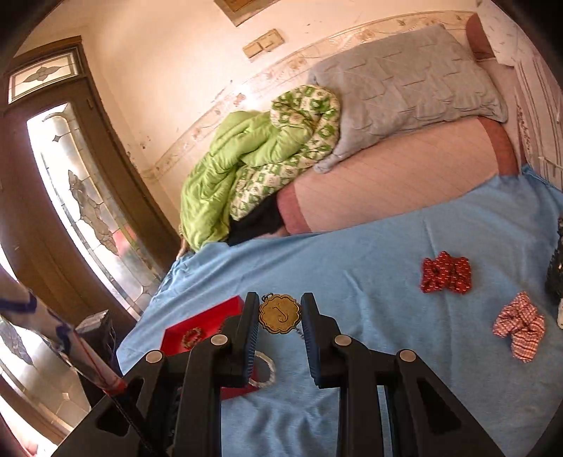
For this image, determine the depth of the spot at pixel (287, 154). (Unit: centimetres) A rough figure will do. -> 60
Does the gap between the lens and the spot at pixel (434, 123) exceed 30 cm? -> yes
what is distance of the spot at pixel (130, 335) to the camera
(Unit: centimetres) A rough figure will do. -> 58
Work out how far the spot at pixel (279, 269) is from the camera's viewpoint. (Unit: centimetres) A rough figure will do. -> 56
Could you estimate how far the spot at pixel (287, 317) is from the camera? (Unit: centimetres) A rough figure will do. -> 12
